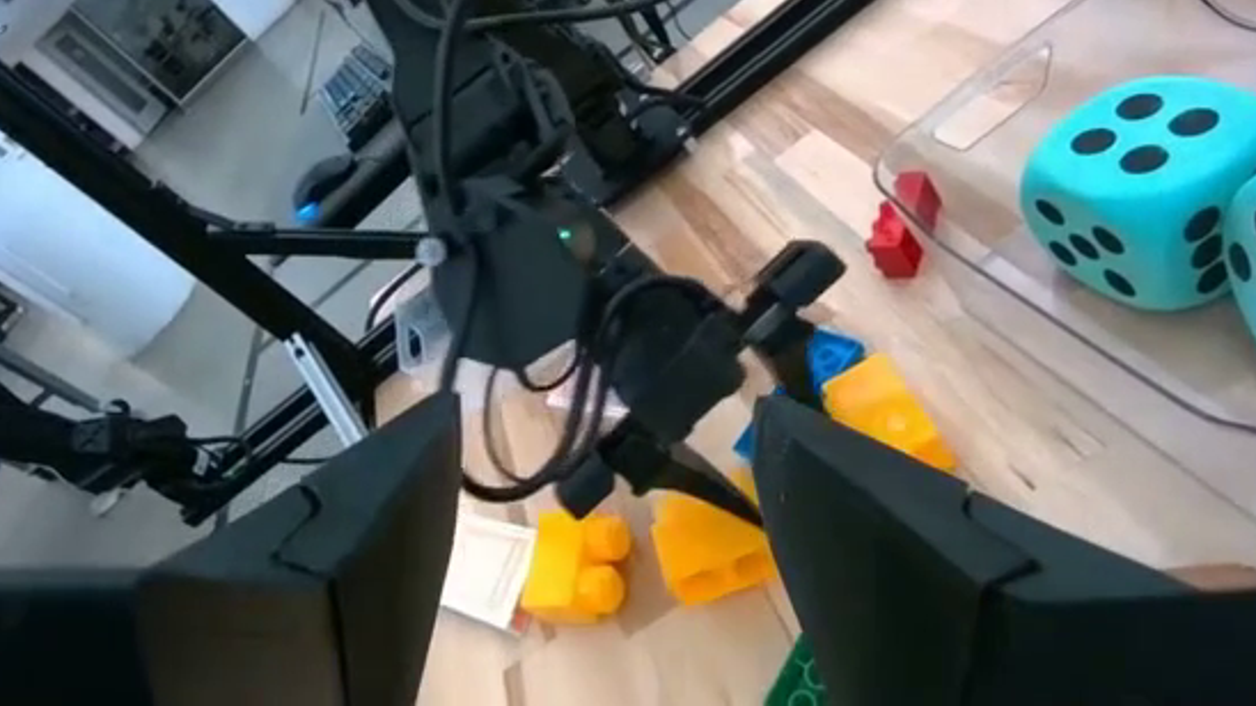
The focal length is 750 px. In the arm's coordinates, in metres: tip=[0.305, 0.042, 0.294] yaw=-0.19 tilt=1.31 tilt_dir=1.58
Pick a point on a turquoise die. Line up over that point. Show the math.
Turquoise die: pixel (1142, 163)
Going straight down, the gripper lands: below the image
Offset right in the image ≈ 0.159 m
Offset up in the image ≈ 0.220 m
Image right, in the arm's axes = (cos(yaw), sin(yaw)) = (cos(-0.19), sin(-0.19)) = (0.982, -0.189)
Image up, in the arm's axes = (-sin(yaw), cos(yaw)) = (0.189, 0.982)
Move = offset right × image right + offset up × image up = 0.159 × (0.982, -0.189) + 0.220 × (0.189, 0.982) = (0.198, 0.186) m
Target = tip + move = (0.305, 0.042) + (0.198, 0.186) = (0.503, 0.228) m
Distance to move = √(0.198² + 0.186²) = 0.272 m
Already lined up (within 0.02 m)? 0.272 ≥ 0.02, so no
